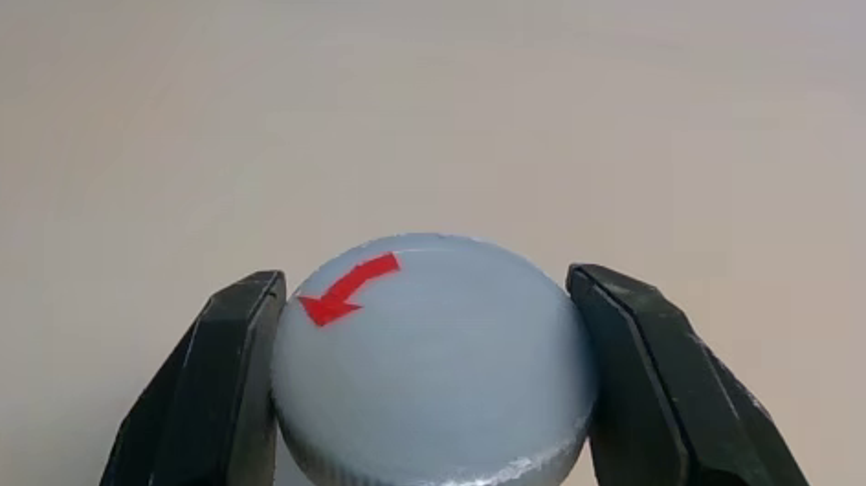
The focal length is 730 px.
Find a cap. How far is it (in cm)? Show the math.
Location: (433, 376)
Edge pixels: (273, 404), (590, 361)
Span in the image = √((590 − 273)² + (404 − 361)²) = 320 px
Physical span ≈ 4.9 cm
Distance = focal length × physical span / span in the image = 730 × 4.9 / 320 = 11.2 cm
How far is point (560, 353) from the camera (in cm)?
11.2
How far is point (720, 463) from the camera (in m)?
0.079
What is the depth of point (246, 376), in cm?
9.8
